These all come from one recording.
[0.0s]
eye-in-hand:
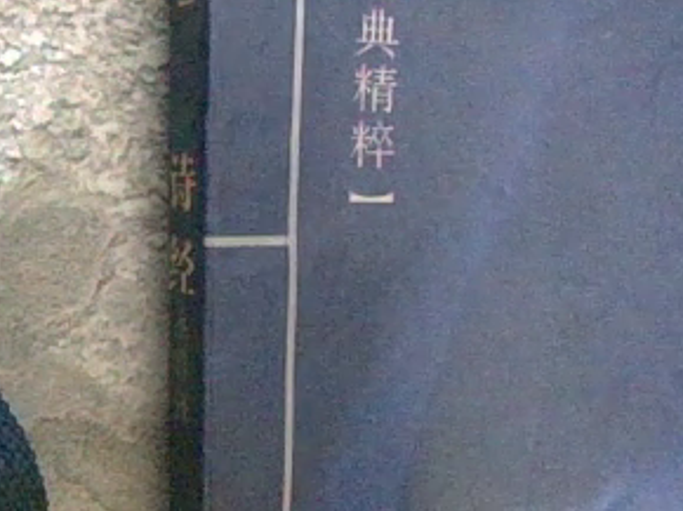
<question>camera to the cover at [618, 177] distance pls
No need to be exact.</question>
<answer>Looks like 11 cm.</answer>
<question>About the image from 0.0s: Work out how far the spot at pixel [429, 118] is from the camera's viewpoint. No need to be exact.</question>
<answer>Roughly 9 cm.</answer>
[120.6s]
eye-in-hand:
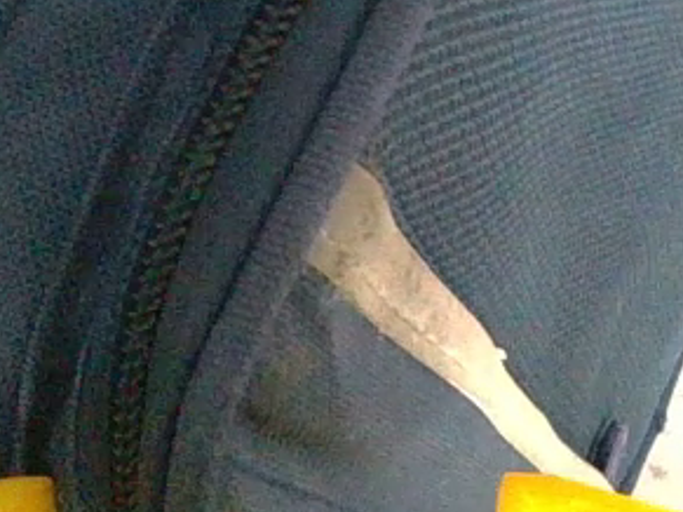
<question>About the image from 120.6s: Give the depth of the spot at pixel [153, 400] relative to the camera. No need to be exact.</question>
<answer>The depth is 8 cm.</answer>
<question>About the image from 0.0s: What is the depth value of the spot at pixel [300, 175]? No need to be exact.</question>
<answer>Estimated at 9 cm.</answer>
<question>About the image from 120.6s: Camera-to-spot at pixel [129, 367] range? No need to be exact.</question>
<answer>8 cm.</answer>
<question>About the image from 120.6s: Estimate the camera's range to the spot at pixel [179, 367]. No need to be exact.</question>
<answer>About 8 cm.</answer>
